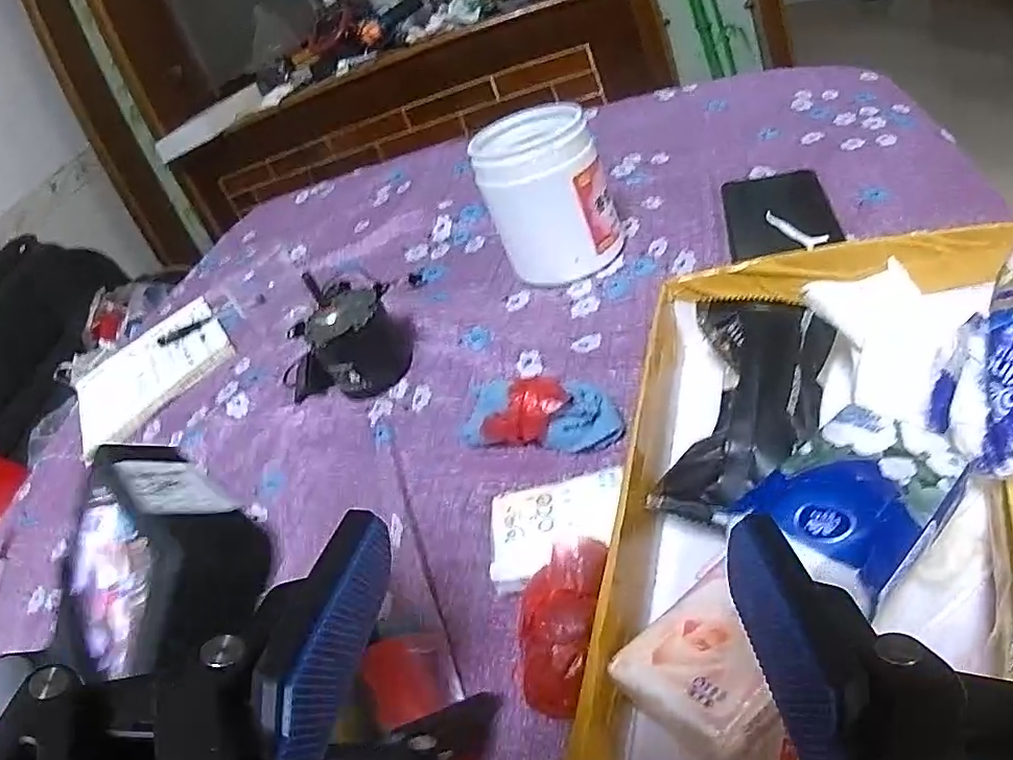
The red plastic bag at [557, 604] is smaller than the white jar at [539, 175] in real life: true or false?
true
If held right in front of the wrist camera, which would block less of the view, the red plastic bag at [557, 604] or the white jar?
the red plastic bag
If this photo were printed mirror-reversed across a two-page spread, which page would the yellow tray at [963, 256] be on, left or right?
left
